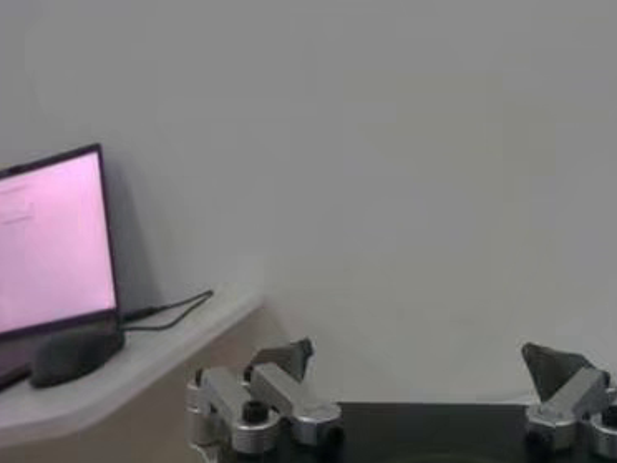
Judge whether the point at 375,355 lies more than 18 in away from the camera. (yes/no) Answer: yes
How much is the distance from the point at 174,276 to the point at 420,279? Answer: 13.8 in
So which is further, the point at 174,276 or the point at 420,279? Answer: the point at 174,276
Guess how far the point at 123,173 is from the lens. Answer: 32.2 in
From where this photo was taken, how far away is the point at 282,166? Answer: 28.9 in
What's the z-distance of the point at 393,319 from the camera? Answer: 28.1 in
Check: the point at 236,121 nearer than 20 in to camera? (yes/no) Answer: no
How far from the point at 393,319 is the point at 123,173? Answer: 17.0 in
